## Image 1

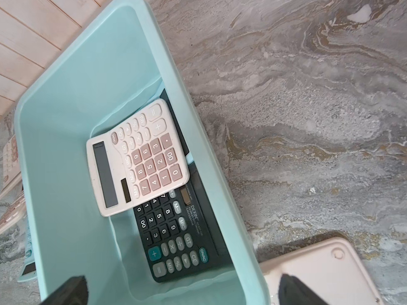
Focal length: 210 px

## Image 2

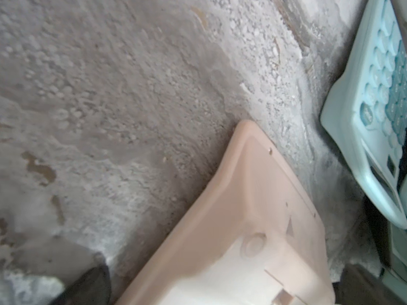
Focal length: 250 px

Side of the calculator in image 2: right.
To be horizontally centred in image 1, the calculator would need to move right.
